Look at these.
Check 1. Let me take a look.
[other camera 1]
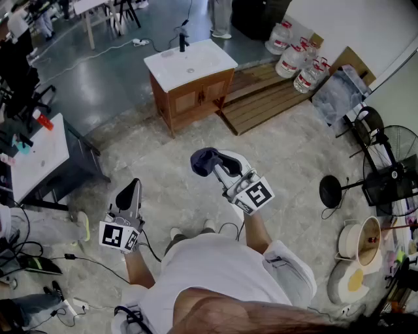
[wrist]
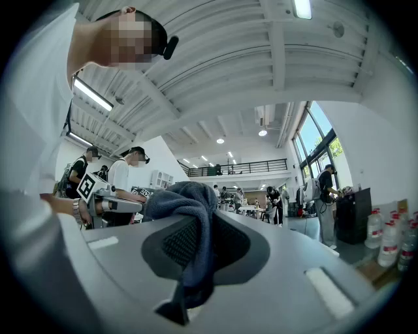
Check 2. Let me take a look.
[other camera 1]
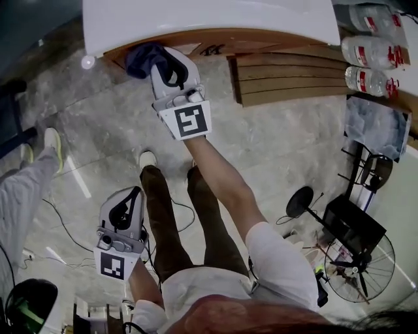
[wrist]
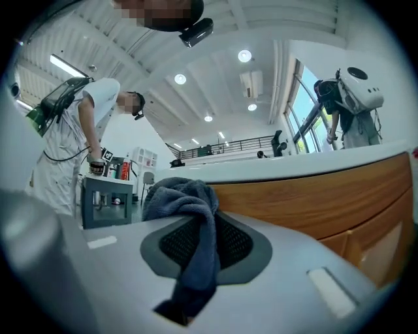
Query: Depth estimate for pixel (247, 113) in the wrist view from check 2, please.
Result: 6.91 metres
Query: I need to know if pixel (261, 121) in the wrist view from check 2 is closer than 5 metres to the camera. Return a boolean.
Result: false
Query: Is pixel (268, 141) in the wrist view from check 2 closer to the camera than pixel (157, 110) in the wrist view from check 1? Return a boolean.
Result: false
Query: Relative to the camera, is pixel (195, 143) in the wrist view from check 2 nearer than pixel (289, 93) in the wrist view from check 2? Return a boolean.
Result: false
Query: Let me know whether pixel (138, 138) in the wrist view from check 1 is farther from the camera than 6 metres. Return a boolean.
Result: false
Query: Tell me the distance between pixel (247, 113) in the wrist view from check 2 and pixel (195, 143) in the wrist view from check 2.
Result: 4.80 metres
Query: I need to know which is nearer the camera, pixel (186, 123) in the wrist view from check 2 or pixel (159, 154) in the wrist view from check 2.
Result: pixel (159, 154) in the wrist view from check 2
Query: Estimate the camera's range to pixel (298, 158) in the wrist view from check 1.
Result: 4.64 metres
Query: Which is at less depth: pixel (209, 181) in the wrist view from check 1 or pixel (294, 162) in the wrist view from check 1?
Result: pixel (294, 162) in the wrist view from check 1
